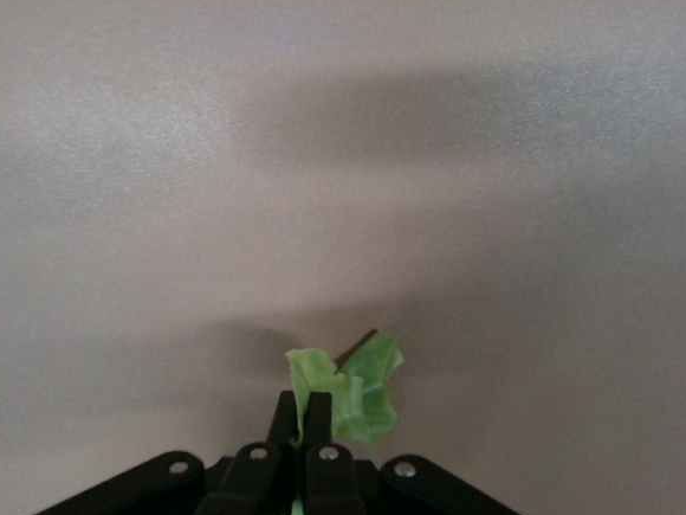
Looking through the camera, the wrinkly green lettuce leaf at pixel column 354, row 391 is about 6.6 in away.
Looking through the camera, pixel column 466, row 320 is about 7.8 in away.
Relative to the camera, pixel column 217, row 374 sits at a depth of 7.8 in.
Pixel column 373, row 145 has a depth from the camera of 7.0 in.
The actual distance between the wrinkly green lettuce leaf at pixel column 354, row 391 and pixel column 599, row 81 is close to 5.9 in.
Pixel column 510, row 163 sits 7.2 in from the camera.
